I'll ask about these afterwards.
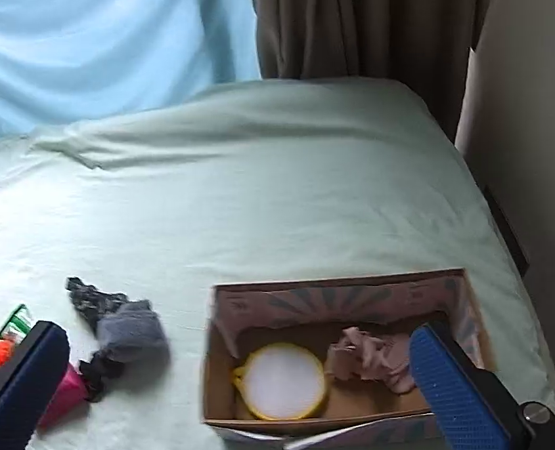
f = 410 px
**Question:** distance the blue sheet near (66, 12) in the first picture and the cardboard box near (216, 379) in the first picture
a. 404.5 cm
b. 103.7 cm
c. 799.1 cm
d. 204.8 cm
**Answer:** b.

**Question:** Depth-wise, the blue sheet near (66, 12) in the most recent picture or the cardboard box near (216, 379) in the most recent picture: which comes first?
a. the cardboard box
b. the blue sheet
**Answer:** a.

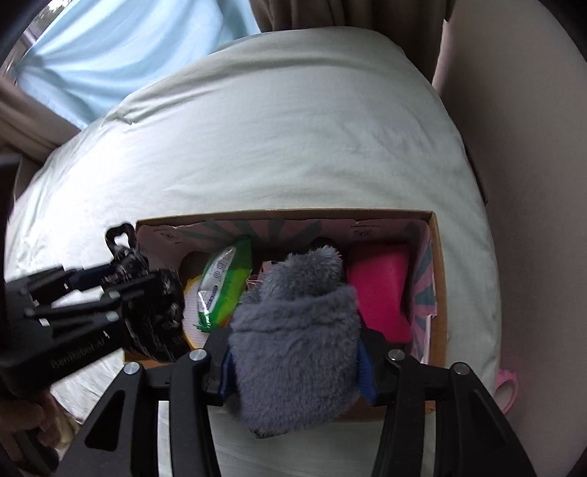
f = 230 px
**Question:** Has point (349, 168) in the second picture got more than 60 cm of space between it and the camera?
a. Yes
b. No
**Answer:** b.

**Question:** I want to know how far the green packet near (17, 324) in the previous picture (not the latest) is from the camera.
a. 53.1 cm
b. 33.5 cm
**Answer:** a.

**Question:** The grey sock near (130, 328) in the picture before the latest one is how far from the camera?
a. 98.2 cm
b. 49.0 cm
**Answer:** b.

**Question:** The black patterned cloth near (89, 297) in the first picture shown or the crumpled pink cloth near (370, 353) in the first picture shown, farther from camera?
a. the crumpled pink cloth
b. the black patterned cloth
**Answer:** b.

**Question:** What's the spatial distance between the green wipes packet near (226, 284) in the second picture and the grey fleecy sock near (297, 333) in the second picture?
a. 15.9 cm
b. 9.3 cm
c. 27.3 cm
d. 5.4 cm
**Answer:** a.

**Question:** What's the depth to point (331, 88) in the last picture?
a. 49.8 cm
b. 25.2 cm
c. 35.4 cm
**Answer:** c.

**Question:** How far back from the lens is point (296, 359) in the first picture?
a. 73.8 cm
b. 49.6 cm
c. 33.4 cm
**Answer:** b.

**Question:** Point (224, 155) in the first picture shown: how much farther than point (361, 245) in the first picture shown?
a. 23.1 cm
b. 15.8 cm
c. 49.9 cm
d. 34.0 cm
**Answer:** b.

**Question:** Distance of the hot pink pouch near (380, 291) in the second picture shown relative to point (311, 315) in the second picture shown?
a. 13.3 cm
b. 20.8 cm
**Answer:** a.

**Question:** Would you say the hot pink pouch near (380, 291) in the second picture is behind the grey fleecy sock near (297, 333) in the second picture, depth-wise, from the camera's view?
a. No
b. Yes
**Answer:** b.

